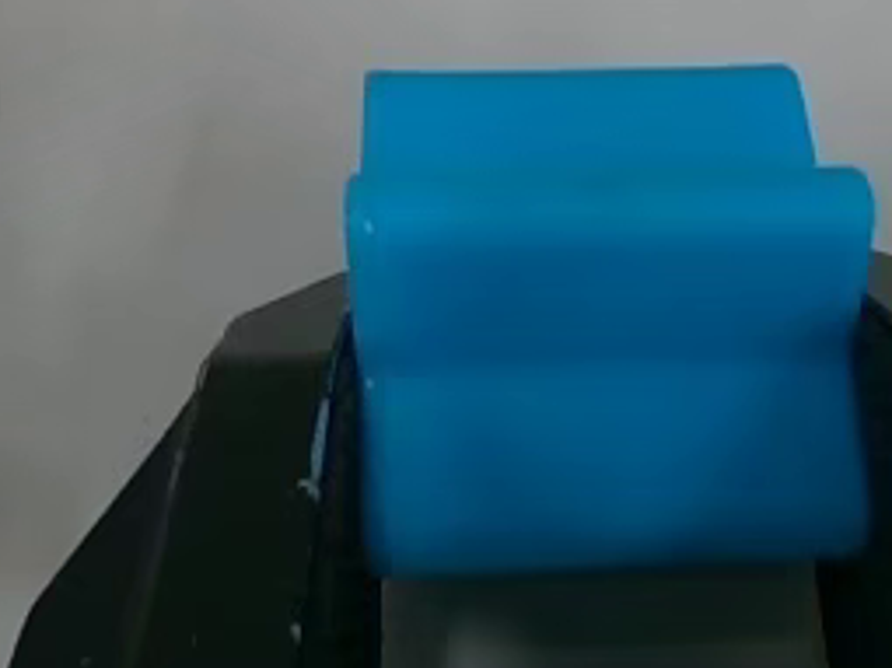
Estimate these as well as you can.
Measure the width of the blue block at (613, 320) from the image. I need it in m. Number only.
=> 0.03
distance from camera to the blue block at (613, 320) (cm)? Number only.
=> 8
